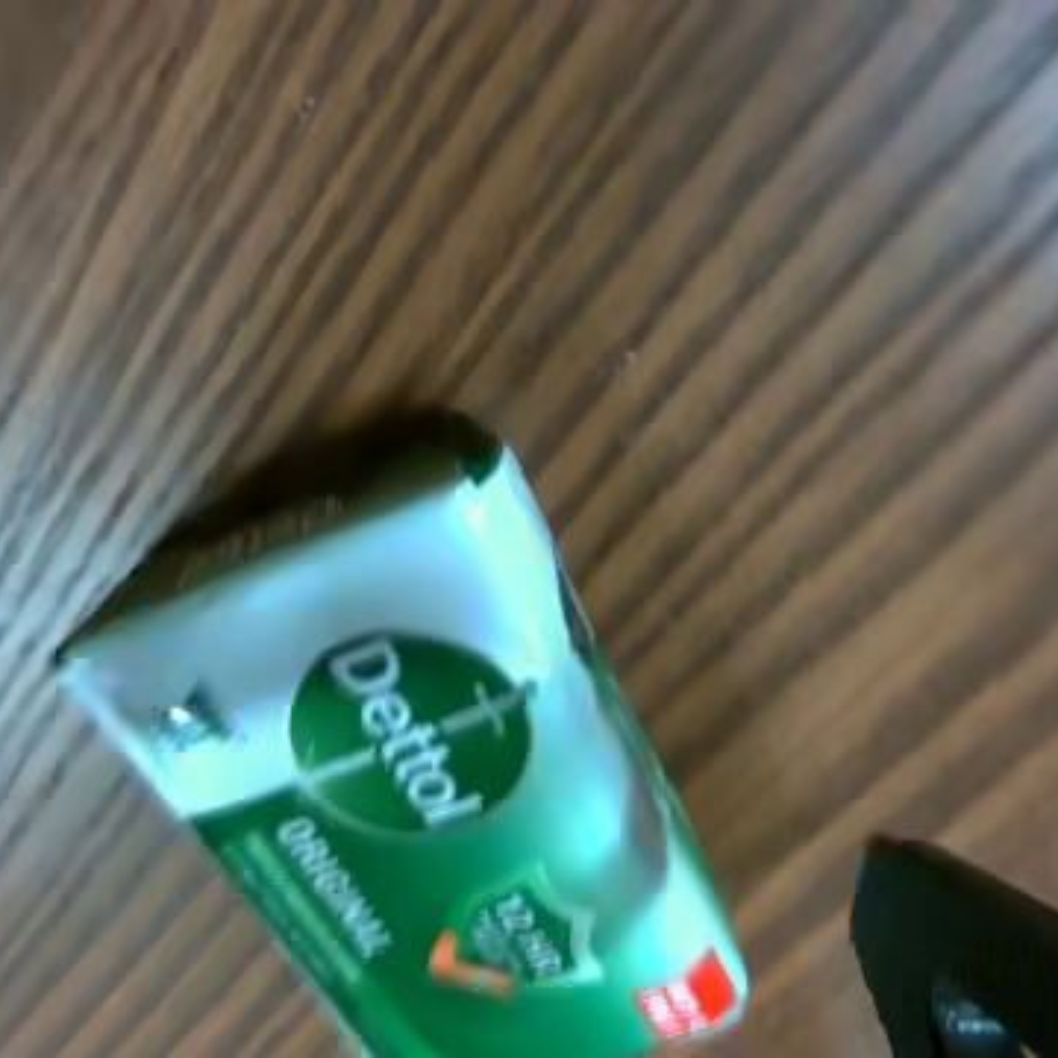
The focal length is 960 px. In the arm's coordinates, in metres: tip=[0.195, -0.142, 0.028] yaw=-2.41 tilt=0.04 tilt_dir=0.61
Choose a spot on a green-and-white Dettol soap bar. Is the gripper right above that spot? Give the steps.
Green-and-white Dettol soap bar: at (336, 671)
Going straight down, the gripper lands at: (427, 775)
Gap right in the image: about -0.011 m
Gap up in the image: about 0.014 m
Image right, in the arm's axes = (cos(yaw), sin(yaw)) = (cos(-2.41), sin(-2.41)) = (-0.744, -0.668)
Image up, in the arm's axes = (-sin(yaw), cos(yaw)) = (0.668, -0.744)
Move = gap right * image right + gap up * image up = -0.011 * (-0.744, -0.668) + 0.014 * (0.668, -0.744) = (0.018, -0.003) m
Goal = tip + move = (0.195, -0.142) + (0.018, -0.003) = (0.213, -0.145) m
Length of the move = sqrt(0.018^2 + (-0.003)^2) = 0.018 m
Lined up (within 0.02 m)? 0.018 < 0.02, so yes
